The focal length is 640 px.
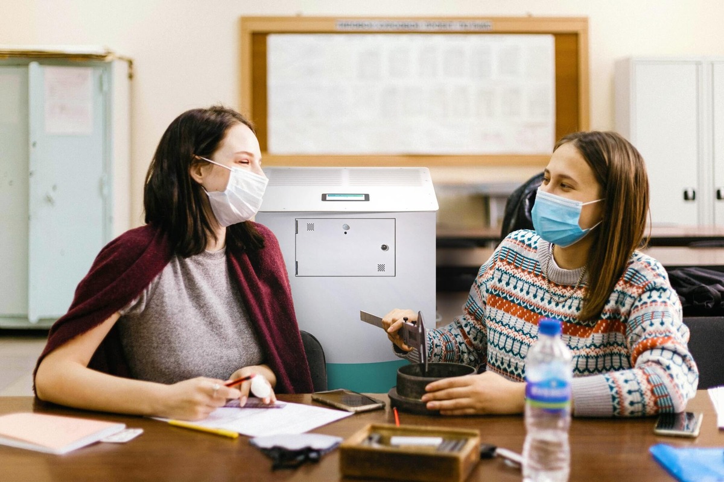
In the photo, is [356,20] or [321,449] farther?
[356,20]

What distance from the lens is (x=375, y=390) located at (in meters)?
1.81

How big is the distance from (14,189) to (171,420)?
3.63 m

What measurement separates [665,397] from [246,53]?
3949 millimetres

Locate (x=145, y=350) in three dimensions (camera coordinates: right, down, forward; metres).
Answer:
(-0.45, 0.23, 1.33)

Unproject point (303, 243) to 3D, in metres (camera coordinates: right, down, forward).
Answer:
(-0.16, 0.01, 1.79)

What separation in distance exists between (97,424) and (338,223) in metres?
0.92

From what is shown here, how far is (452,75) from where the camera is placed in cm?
448

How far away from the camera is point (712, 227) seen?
11.6 feet

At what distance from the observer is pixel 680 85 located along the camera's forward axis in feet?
14.0

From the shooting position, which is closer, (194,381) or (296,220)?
(194,381)

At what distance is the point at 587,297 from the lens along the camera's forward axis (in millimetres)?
1248

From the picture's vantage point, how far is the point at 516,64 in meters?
4.50

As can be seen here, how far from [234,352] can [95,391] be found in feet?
1.16

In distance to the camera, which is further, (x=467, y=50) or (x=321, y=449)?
(x=467, y=50)

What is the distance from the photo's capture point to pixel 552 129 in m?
4.54

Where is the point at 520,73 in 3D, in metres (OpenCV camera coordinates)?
(1.11, -1.17, 4.50)

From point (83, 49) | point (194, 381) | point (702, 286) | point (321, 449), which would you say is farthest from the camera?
point (83, 49)

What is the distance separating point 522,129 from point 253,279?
11.3 feet

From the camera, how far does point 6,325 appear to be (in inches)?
164

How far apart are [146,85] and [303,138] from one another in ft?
3.77

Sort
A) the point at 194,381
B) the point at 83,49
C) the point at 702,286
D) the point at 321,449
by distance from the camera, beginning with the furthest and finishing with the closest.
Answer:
the point at 83,49
the point at 702,286
the point at 194,381
the point at 321,449

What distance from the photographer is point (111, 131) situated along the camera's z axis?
4.08m
